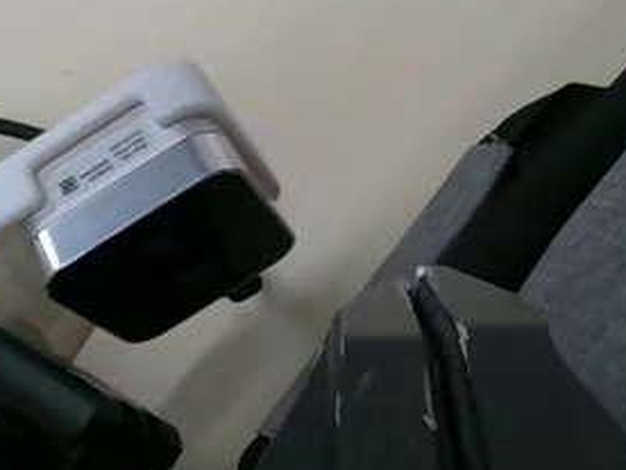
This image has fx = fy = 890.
Point (23, 403) is at a depth of 14 cm.
For point (202, 101) versus point (477, 343), the deeper object is point (202, 101).
As far as I can tell, point (26, 248) is 16 cm from the camera.
